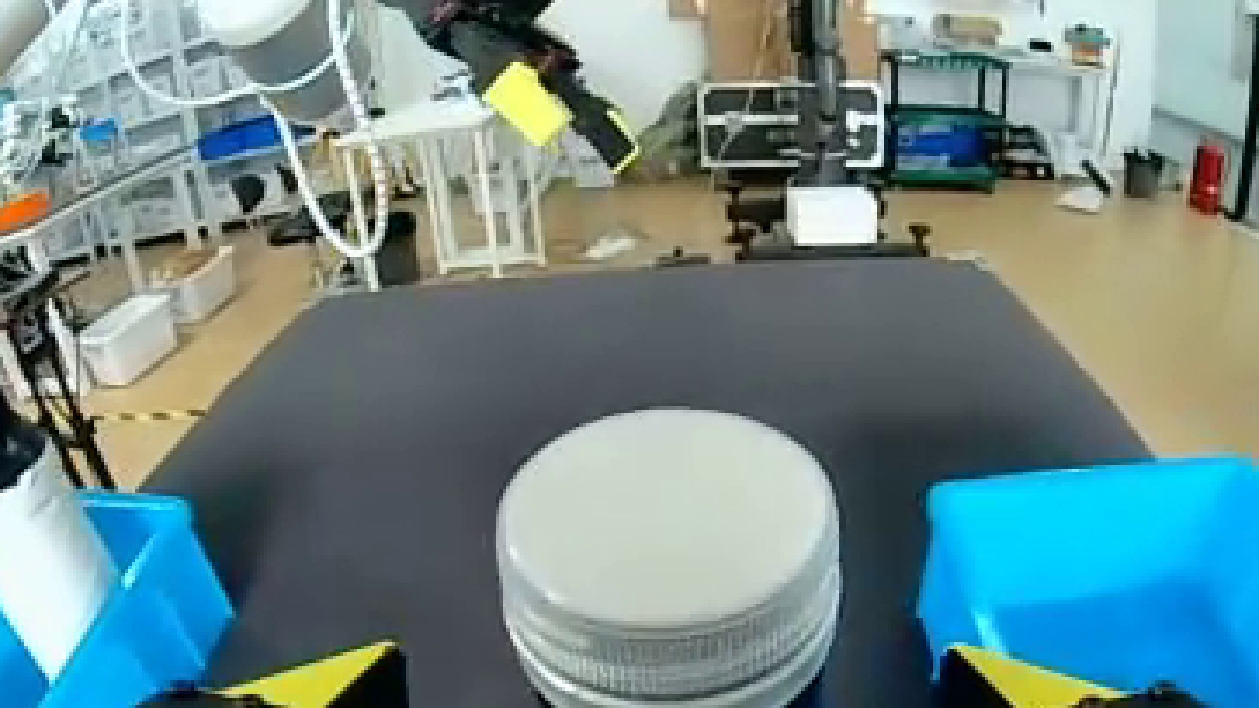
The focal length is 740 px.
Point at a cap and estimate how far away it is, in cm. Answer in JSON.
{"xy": [664, 536], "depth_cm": 7.3}
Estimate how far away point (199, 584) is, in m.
0.282
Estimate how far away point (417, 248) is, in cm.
301.6
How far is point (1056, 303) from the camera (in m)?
2.413
